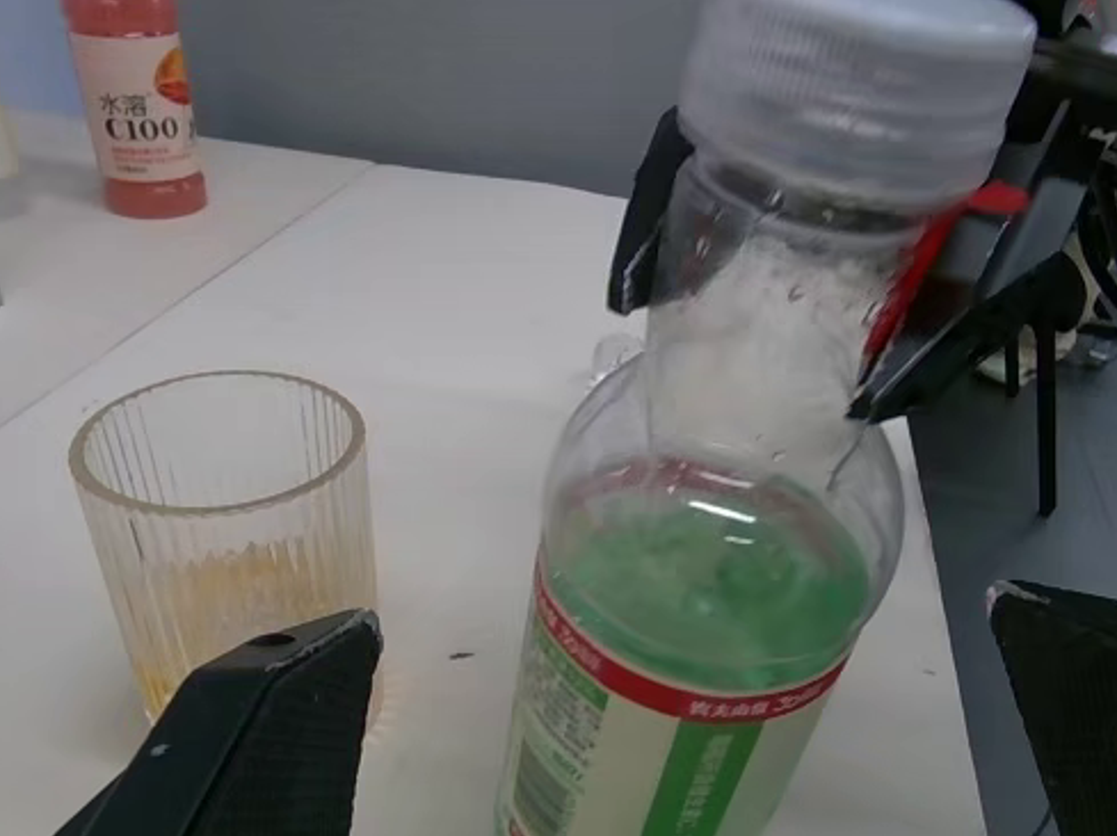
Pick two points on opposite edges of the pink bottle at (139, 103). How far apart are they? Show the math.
Real size ≈ 5.9 cm
Edge pixels: (87, 112), (188, 95)
Size in pixels = √((188 − 87)² + (112 − 95)²) = 102 px
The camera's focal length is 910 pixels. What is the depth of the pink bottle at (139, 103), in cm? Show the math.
Depth = focal length × real size ÷ size in pixels = 910 × 5.9 ÷ 102 = 52.6 cm
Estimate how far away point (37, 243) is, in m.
0.519
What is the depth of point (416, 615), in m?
0.304
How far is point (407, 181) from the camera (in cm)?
67.0
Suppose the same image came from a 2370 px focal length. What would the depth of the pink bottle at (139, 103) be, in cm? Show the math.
Depth = focal length × real size ÷ size in pixels = 2370 × 5.9 ÷ 102 = 137.1 cm
